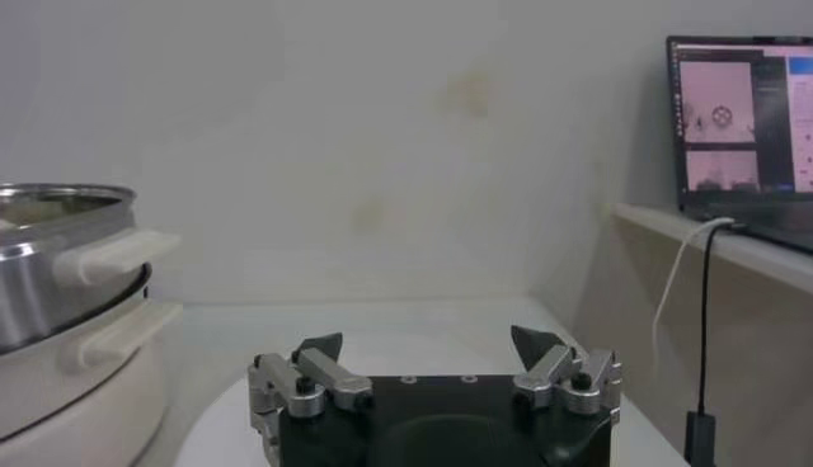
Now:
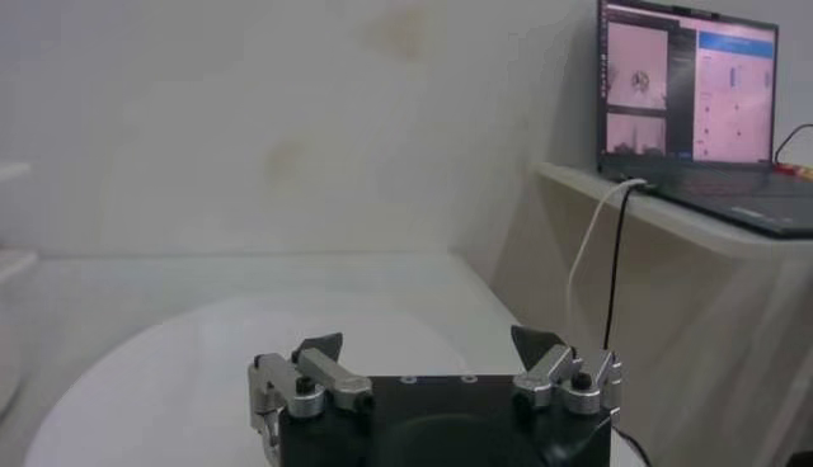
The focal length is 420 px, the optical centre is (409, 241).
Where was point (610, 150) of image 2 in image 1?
[692, 188]
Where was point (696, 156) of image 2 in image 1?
[799, 188]
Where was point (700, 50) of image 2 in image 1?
[792, 76]
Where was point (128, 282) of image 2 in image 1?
[240, 327]
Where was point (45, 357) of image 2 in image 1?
[180, 390]
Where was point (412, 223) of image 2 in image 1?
[489, 269]
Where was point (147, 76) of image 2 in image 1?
[258, 153]
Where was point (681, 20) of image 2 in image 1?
[765, 50]
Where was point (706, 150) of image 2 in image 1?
[811, 180]
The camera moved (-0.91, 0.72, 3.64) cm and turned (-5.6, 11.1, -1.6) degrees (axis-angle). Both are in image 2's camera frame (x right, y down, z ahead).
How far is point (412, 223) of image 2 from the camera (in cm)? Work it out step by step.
Same point in image 1: (489, 269)
Lens distortion: small
With the camera's turn undone = (489, 269) rotated by (5.6, -11.1, 1.6) degrees = (406, 229)
Disparity in x = 406 - 412 = -6 px, too small to triangulate
Depth by eye ~ 67.1 cm
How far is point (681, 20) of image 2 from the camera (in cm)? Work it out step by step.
Same point in image 1: (765, 50)
Lens distortion: small
With the camera's turn undone = (765, 50) rotated by (5.6, -11.1, 1.6) degrees = (661, 36)
Disparity in x = 661 - 681 = -20 px
Pixels from centre = 661 - 409 = 252 px
Depth = (focal length * move right - pixels from centre * move ahead) / disparity = (420 * (-0.91) - 252 * 3.64) / (-20) = (-382.2 - 917.28) / (-20) = -1299.48 / (-20) = 65.0 cm
